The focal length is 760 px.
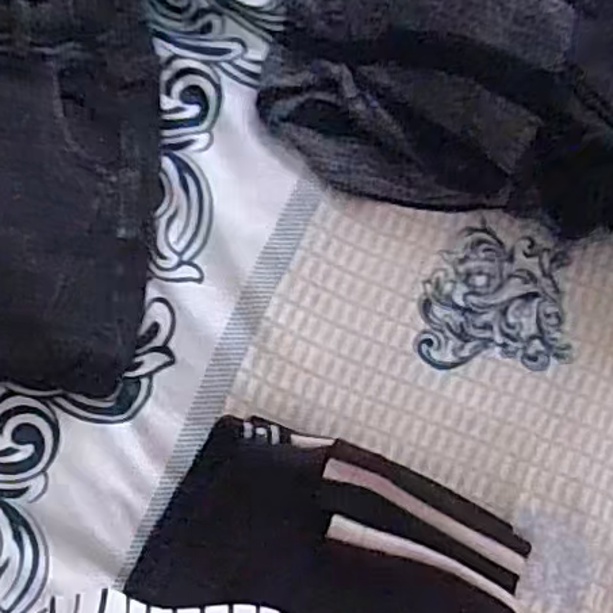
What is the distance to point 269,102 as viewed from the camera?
2.065 ft

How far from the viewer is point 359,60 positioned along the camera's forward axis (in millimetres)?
621

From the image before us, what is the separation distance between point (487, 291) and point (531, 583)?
0.782 feet

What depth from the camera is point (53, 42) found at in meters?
0.624

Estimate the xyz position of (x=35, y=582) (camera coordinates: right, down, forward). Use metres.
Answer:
(-0.200, 0.203, 0.530)

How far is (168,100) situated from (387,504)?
14.25 inches

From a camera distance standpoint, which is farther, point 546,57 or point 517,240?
point 517,240

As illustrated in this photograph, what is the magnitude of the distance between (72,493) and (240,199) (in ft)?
0.861

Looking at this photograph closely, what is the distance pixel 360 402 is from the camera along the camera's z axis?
0.602 metres

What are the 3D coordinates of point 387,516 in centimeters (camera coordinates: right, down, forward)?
(6.1, 15.8, 55.7)

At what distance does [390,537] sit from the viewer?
0.554 meters

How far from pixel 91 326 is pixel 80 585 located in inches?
7.68

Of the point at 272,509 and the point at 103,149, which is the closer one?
the point at 272,509

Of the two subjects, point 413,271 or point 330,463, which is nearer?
point 330,463

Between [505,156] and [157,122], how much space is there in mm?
273

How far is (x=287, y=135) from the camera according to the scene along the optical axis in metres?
0.630

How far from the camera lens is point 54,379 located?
22.49 inches

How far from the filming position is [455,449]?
60.5 centimetres

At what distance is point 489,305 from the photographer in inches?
25.05

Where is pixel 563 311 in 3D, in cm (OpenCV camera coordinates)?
(21.0, 0.7, 63.8)

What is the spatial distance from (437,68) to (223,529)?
0.375 meters
